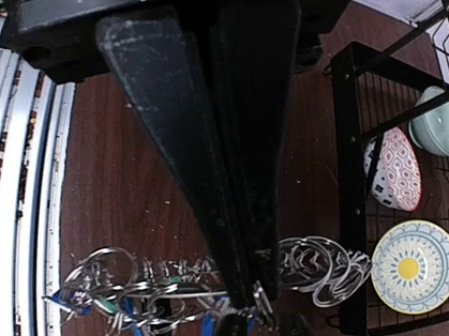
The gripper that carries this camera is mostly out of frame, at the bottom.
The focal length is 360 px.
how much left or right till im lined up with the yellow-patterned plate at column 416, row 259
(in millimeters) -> right 219 mm
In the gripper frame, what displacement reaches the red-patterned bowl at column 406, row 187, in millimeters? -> right 210 mm, down 176 mm, forward 353 mm
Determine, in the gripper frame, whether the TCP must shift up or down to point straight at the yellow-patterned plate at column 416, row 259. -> down
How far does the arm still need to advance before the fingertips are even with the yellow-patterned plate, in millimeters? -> 286 mm
